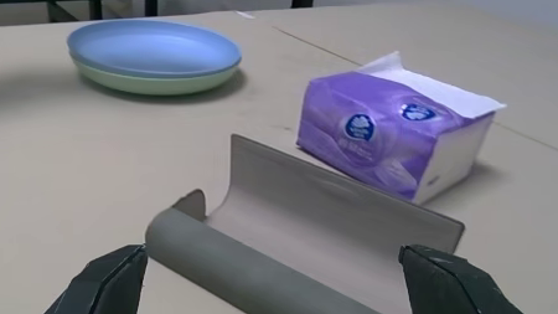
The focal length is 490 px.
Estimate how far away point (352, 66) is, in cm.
65.9
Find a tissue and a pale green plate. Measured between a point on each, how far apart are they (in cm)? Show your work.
Tissue: pixel (393, 127), depth ≈ 35.1 cm
Pale green plate: pixel (139, 86), depth ≈ 48.0 cm
Offset in the image plane ≈ 21.5 cm
Depth offset = 48.0 − 35.1 = 12.9 cm
Distance = √(offset in the image plane² + depth offset²) = √(21.5² + 12.9²) = 25.1 cm
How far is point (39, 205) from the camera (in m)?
0.33
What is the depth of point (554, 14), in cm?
113.1
